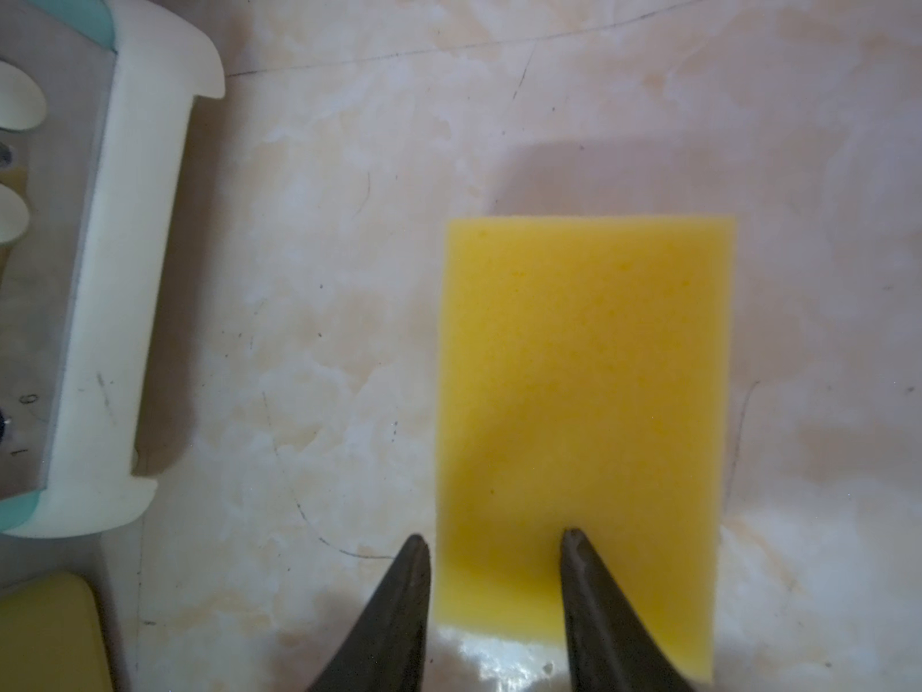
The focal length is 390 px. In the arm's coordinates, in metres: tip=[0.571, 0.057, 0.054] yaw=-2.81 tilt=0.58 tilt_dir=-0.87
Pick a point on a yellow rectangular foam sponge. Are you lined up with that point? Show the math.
Yellow rectangular foam sponge: at (587, 388)
Where the gripper would land: (505, 543)
Offset right in the picture ~ 0.022 m
Offset up in the picture ~ 0.038 m
Picture right, in the arm's axes = (cos(yaw), sin(yaw)) = (cos(-2.81), sin(-2.81)) = (-0.946, -0.326)
Picture up, in the arm's axes = (-sin(yaw), cos(yaw)) = (0.326, -0.946)
Move = offset right * picture right + offset up * picture up = 0.022 * (-0.946, -0.326) + 0.038 * (0.326, -0.946) = (-0.008, -0.043) m
New position = tip + move = (0.571, 0.057) + (-0.008, -0.043) = (0.563, 0.014) m
Length of the move = sqrt((-0.008)**2 + (-0.043)**2) = 0.044 m
Lined up (within 0.02 m)? 0.044 >= 0.02, so no
